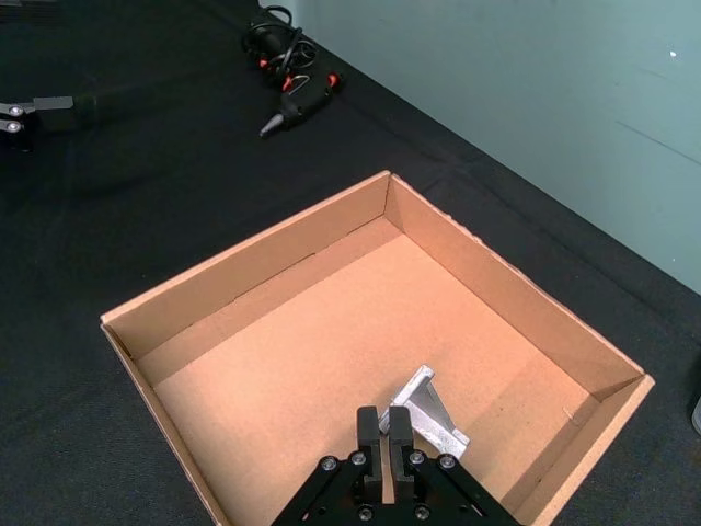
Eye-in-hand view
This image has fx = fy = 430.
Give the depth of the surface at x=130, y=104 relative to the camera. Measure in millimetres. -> About 397 mm
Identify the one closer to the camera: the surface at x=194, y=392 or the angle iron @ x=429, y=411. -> The angle iron @ x=429, y=411
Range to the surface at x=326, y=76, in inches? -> About 16.4 in
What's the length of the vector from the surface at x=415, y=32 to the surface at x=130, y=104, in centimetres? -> About 52.4 cm
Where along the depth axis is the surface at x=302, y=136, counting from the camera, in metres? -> About 0.388 m
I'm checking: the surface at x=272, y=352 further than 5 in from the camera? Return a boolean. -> True
